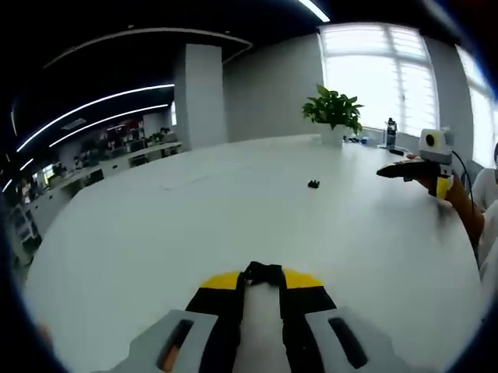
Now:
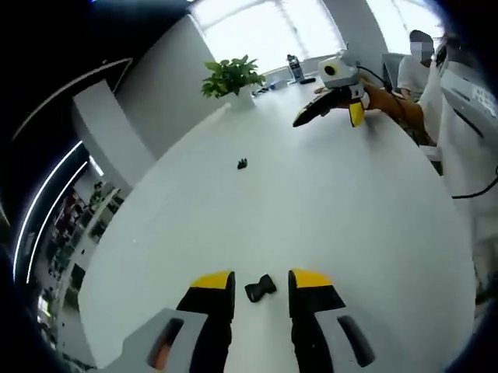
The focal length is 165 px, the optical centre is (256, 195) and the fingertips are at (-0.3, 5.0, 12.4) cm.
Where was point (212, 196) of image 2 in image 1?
[265, 194]
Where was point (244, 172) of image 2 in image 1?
[311, 191]
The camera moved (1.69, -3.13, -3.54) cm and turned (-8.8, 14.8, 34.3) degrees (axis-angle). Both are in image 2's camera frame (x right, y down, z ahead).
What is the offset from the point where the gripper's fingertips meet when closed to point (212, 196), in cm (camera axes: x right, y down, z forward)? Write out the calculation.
In image 1: (265, 194)
Lens distortion: small
With the camera's turn undone = (265, 194) rotated by (8.8, -14.8, -34.3) degrees = (214, 177)
Shift in y = 177 − 196 = -19 px
Pixels from centre = 177 − 195 = -18 px
Depth = (focal length × move down − pixels from centre × move ahead) / shift = (165 × (-3.13) − (-18) × (-3.54)) / (-19) = (-516.45 − 63.72) / (-19) = -580.17 / (-19) = 30.5 cm
Right of the camera ≈ -8.4 cm
Down from the camera ≈ 0.1 cm
From the fingertips = (right, down, depth) − fingertips = (-8.4, 0.1, 30.5) − (-0.3, 5.0, 12.4) = (-8.1, -4.9, 18.1) cm
Would the fingertips close on that exact spot? no
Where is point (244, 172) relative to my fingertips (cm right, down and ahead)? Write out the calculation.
In image 1: (311, 191)
Lens distortion: small
With the camera's turn undone = (311, 191) rotated by (8.8, -14.8, -34.3) degrees = (251, 150)
Shift in y = 150 − 172 = -22 px
Pixels from centre = 150 − 195 = -45 px
Depth = (focal length × move down − pixels from centre × move ahead) / shift = (165 × (-3.13) − (-45) × (-3.54)) / (-22) = (-516.45 − 159.3) / (-22) = -675.75 / (-22) = 30.7 cm
Right of the camera = (x − centre x) × depth / focal length = (244 − 256) × 30.7 / 165 = -2.2 cm
Down from the camera = (y − centre y) × depth / focal length = (172 − 195) × 30.7 / 165 = -4.3 cm
From the fingertips = (right, down, depth) − fingertips = (-2.2, -4.3, 30.7) − (-0.3, 5.0, 12.4) = (-1.9, -9.3, 18.3) cm
Would the fingertips close on that exact spot? no
